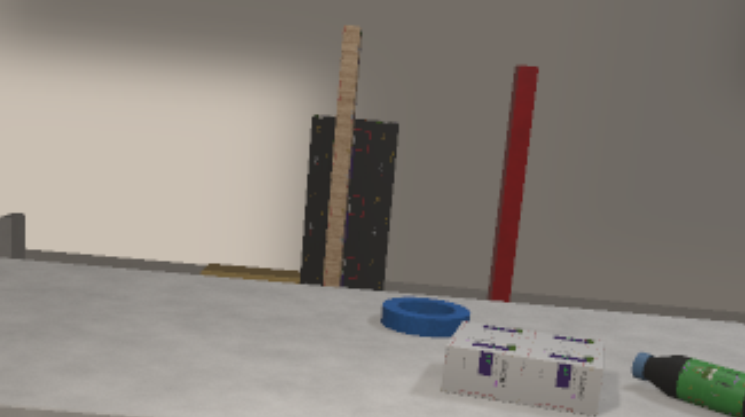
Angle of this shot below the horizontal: 7 deg
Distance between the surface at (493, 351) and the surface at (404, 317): 24 centimeters
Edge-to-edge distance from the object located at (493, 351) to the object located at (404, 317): 11 centimeters
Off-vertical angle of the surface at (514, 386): 0 deg
